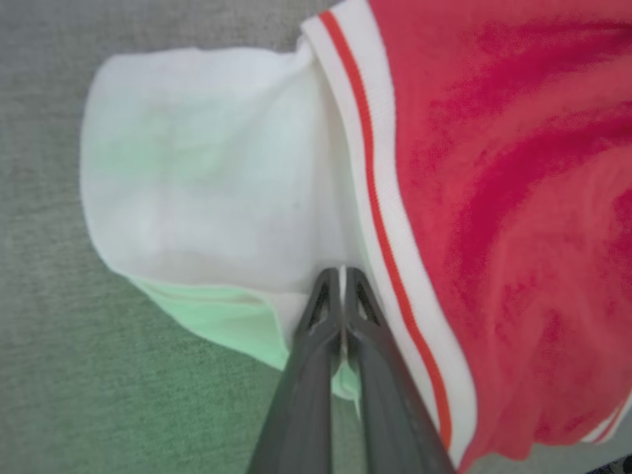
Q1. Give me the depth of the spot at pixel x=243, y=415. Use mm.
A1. 109 mm

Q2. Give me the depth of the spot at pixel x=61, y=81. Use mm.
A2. 98 mm

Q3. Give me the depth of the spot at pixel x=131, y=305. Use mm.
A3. 102 mm

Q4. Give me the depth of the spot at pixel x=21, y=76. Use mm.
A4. 98 mm

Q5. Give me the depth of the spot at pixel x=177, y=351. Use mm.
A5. 105 mm

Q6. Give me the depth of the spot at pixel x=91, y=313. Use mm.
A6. 102 mm

